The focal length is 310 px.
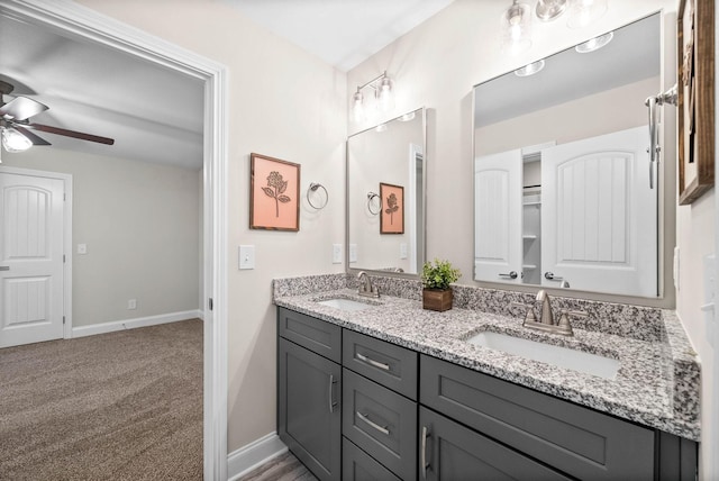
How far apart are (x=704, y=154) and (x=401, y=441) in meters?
1.10

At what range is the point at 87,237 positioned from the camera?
394 centimetres

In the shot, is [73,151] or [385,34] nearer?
[385,34]

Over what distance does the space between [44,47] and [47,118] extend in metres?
1.37

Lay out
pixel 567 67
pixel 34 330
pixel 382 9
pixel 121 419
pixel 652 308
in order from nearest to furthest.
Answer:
pixel 652 308
pixel 567 67
pixel 382 9
pixel 121 419
pixel 34 330

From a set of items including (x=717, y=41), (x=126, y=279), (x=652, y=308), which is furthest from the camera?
(x=126, y=279)

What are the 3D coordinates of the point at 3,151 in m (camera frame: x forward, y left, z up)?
(3.23, 3.75, 0.94)

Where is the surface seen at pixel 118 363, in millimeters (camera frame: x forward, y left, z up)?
(3027, 2379, -1214)

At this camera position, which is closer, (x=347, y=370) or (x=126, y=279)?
(x=347, y=370)

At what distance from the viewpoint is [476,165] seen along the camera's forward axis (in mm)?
1502

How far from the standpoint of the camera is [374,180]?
2006 millimetres

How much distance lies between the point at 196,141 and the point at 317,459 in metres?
3.44

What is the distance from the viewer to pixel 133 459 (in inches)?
67.1

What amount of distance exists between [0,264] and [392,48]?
470 centimetres

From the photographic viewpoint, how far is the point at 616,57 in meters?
1.14

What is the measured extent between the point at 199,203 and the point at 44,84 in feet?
9.09

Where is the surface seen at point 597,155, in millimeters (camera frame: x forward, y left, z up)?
(1166, -903, 322)

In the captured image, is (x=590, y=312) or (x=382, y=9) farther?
(x=382, y=9)

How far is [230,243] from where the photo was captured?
1604 millimetres

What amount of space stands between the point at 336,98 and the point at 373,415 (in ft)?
6.33

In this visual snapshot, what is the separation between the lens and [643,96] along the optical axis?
3.54ft

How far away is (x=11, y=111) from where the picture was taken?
6.81 feet

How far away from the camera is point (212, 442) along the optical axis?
1511mm
